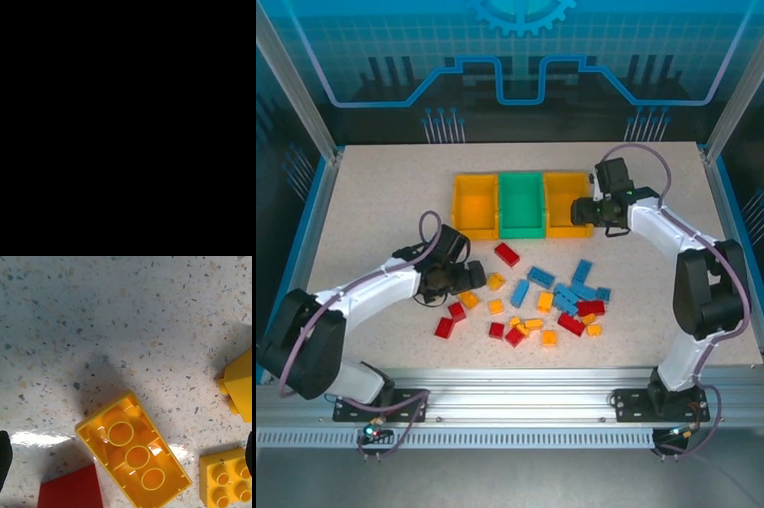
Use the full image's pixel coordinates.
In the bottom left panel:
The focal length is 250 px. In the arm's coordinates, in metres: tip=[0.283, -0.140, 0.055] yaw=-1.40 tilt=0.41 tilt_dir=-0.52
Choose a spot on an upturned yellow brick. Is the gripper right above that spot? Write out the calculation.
Upturned yellow brick: at (132, 449)
Spot straight below the gripper: (112, 414)
Offset right in the picture ≈ 0.009 m
Offset up in the picture ≈ -0.019 m
Picture right, in the arm's axes = (cos(yaw), sin(yaw)) = (cos(-1.40), sin(-1.40)) = (0.170, -0.985)
Picture up, in the arm's axes = (-sin(yaw), cos(yaw)) = (0.985, 0.170)
Move = offset right * picture right + offset up * picture up = 0.009 * (0.170, -0.985) + (-0.019) * (0.985, 0.170) = (-0.017, -0.012) m
Target = tip + move = (0.283, -0.140) + (-0.017, -0.012) = (0.266, -0.152) m
Length of the move = sqrt((-0.017)^2 + (-0.012)^2) = 0.021 m
Lined up (within 0.02 m)? 0.021 >= 0.02, so no
